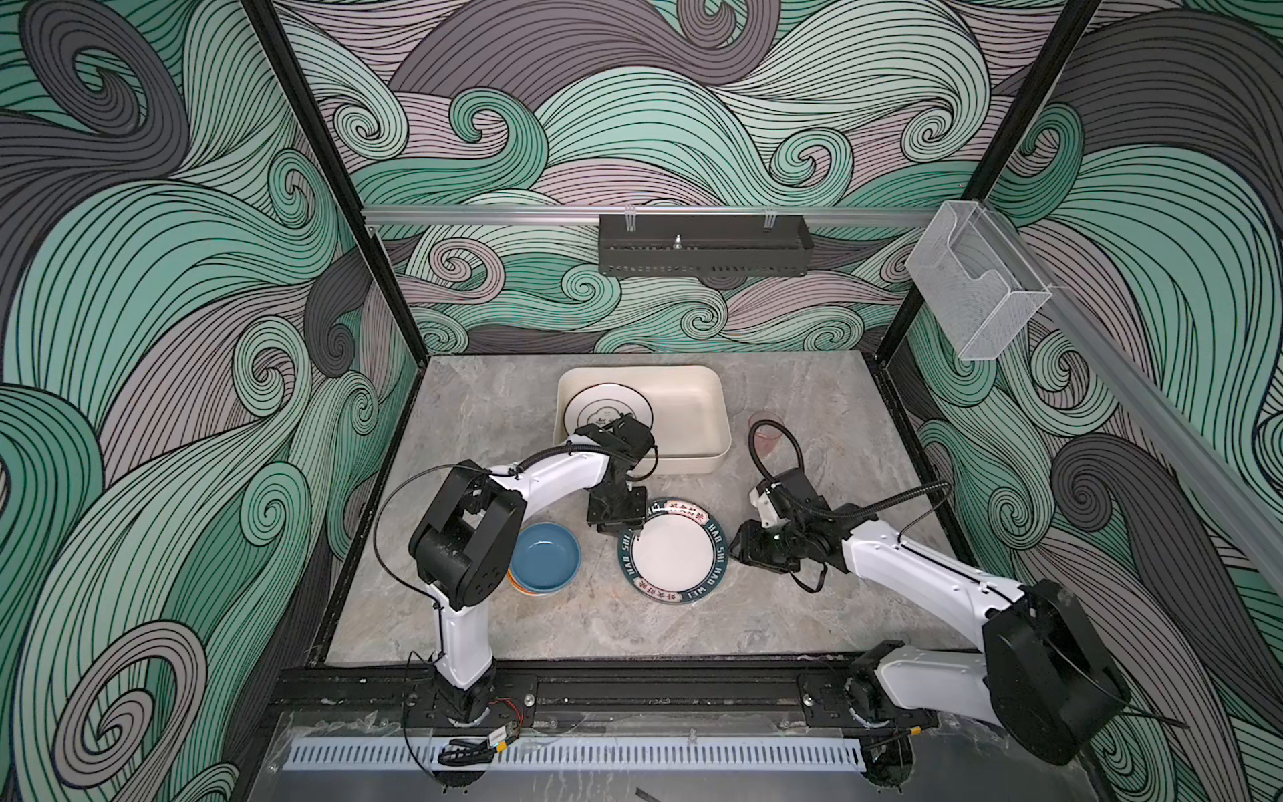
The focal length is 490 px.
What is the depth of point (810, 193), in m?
0.97
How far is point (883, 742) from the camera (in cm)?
71.2
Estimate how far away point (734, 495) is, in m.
0.99
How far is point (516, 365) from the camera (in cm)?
123.3
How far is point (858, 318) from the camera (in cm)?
121.9
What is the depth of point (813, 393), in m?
1.17
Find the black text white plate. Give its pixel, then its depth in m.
(597, 404), 1.122 m
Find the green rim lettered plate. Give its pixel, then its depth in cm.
(683, 554), 89.3 cm
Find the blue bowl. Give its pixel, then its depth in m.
(547, 559), 0.802 m
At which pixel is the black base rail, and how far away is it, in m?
(315, 692), 0.757 m
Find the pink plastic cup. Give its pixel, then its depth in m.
(767, 441), 0.999 m
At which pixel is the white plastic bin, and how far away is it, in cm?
(691, 433), 108.8 cm
